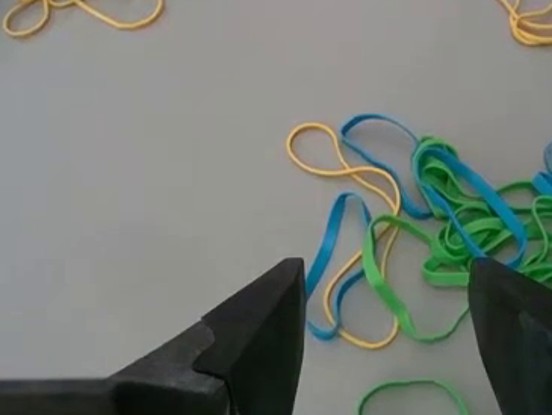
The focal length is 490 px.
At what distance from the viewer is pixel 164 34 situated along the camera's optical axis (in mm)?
341

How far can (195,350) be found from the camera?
0.222 ft

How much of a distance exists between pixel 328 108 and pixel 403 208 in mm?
79

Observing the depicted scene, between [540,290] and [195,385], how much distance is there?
60 mm

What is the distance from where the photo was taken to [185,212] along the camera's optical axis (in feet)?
0.888

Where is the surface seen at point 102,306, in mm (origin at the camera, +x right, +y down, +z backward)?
(-83, 48, -252)

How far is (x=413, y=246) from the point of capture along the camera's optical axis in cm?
24.1

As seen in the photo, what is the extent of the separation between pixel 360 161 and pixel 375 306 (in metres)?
0.083

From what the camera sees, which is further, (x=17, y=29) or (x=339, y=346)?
(x=17, y=29)

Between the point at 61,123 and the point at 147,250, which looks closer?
the point at 147,250

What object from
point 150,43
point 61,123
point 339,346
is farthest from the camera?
point 150,43

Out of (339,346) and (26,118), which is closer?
(339,346)

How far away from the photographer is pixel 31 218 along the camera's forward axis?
0.929ft

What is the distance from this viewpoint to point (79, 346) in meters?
0.244

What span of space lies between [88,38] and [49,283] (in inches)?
6.93

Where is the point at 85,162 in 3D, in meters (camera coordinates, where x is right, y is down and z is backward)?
(-0.108, -0.026, -0.297)

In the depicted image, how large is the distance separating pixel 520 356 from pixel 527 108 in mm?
236

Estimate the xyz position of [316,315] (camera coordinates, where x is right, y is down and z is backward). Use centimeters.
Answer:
(2.0, 5.1, -23.1)

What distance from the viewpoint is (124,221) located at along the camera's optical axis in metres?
0.274

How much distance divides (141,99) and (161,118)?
0.022 metres

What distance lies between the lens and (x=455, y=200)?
23.9 cm

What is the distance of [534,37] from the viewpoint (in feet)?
0.951

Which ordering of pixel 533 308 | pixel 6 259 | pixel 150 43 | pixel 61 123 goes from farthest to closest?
pixel 150 43, pixel 61 123, pixel 6 259, pixel 533 308
